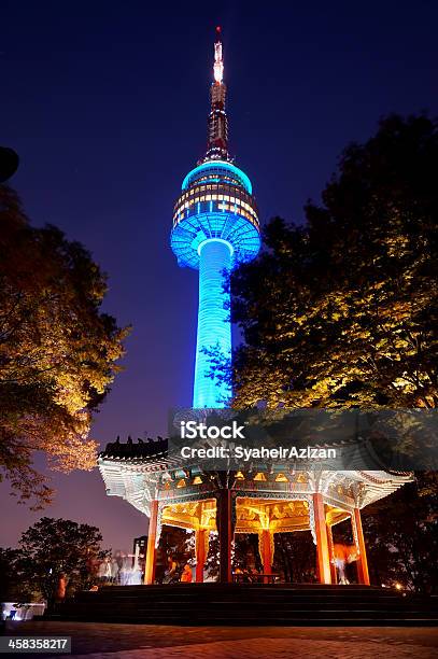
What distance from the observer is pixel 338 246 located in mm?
11766

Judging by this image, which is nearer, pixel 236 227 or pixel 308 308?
pixel 308 308

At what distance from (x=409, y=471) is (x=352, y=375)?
10134mm

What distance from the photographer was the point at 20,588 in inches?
1351

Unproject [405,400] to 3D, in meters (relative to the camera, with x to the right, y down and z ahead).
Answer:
(4.76, 1.80, 11.73)

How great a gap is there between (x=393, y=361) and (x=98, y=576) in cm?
3548

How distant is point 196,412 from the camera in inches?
1195

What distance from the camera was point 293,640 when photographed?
8.56 m

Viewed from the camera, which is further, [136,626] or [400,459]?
[400,459]

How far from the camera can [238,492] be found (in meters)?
18.7

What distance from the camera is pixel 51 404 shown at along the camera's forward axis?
12.4 meters

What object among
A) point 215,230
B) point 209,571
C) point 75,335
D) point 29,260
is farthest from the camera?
point 215,230

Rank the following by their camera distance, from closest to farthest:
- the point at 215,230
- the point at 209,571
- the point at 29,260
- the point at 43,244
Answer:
the point at 29,260, the point at 43,244, the point at 209,571, the point at 215,230

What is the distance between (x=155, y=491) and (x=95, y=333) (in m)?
10.3

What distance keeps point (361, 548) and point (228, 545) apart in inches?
290

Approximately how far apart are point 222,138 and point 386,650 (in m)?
54.7

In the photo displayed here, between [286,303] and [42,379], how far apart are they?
732 cm

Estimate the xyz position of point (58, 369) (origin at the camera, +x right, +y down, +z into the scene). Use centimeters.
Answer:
(-467, 117, 1335)

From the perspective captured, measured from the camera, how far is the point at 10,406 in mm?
11555

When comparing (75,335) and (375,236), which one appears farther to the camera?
(75,335)

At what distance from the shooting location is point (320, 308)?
40.0 feet

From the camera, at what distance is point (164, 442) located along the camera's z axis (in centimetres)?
2134

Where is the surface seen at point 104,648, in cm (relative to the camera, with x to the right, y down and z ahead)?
(-176, 493, 709)
